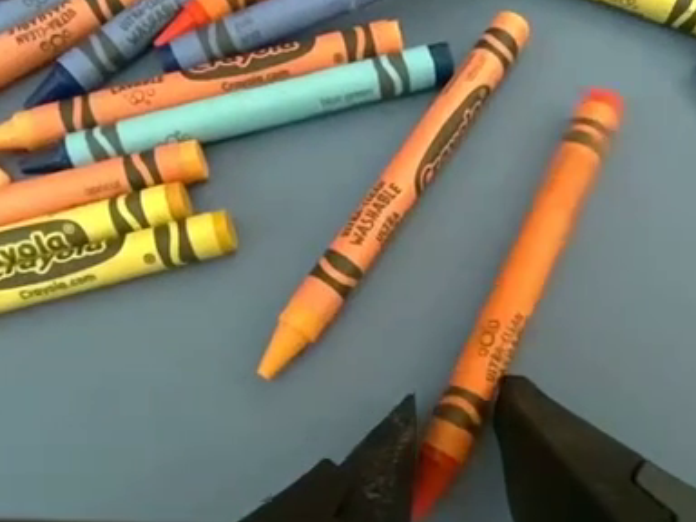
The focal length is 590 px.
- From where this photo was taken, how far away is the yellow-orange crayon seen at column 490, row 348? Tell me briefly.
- 10.7 cm from the camera.
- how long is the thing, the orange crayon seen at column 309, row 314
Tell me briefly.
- 9.2 cm end to end.
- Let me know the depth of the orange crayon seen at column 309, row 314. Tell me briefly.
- 10.9 cm from the camera.
